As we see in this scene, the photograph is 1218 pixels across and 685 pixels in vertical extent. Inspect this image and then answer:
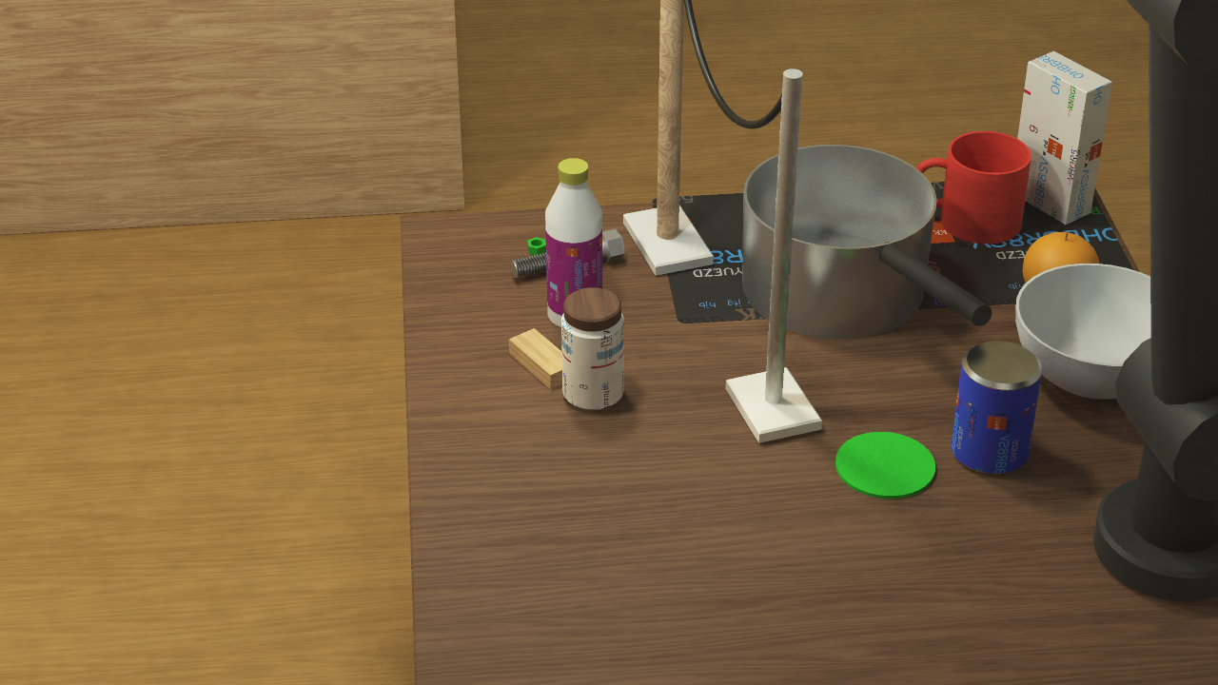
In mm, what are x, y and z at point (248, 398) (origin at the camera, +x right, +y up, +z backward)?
(-539, -83, -3109)

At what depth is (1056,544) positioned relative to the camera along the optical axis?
6.228 ft

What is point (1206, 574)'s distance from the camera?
1.819 metres

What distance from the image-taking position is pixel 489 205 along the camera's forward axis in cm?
352.9

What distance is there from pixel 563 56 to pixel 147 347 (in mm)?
1112

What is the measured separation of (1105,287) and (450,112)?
1.516m

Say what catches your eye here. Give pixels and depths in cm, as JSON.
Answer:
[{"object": "bowl", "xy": [1084, 323], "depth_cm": 213.8}, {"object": "pot", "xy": [849, 216], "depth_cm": 228.2}]

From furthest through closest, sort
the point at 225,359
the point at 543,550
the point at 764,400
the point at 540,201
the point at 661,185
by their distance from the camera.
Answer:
the point at 540,201
the point at 225,359
the point at 661,185
the point at 764,400
the point at 543,550

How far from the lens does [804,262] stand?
6.885 ft

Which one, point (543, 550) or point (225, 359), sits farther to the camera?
point (225, 359)

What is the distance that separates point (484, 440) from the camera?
2019mm

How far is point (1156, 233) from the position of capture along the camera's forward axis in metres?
1.658

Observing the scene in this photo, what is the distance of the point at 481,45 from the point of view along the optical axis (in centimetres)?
398.0

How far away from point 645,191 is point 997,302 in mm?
1424

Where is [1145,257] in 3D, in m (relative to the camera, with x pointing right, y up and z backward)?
(0.880, 0.140, -3.405)

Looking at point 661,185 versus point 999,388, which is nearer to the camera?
point 999,388

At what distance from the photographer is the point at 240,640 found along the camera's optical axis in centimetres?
270.3

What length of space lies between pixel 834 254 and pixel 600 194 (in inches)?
59.19
